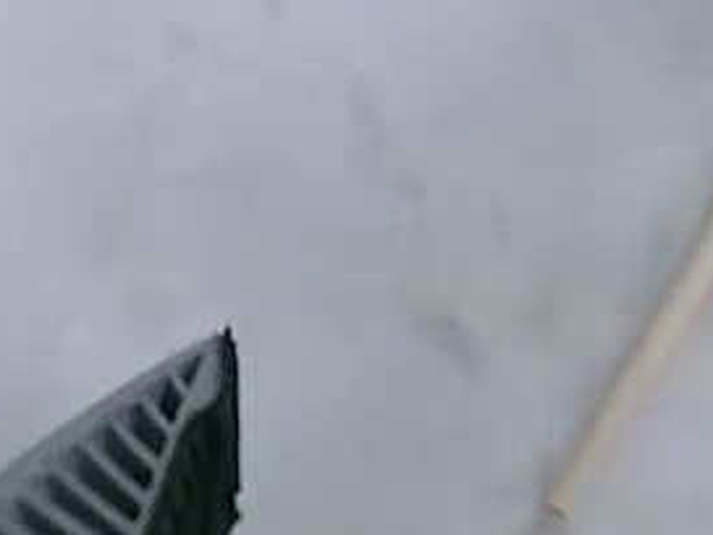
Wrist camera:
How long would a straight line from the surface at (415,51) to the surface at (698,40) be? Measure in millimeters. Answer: 55 millimeters.
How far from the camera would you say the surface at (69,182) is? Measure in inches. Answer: 9.4 inches.
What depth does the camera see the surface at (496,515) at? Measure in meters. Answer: 0.198 meters.
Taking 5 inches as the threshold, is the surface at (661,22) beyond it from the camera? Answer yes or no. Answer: Yes.
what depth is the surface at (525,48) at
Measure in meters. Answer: 0.234 meters.
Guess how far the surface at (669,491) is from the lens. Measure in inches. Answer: 7.7 inches.
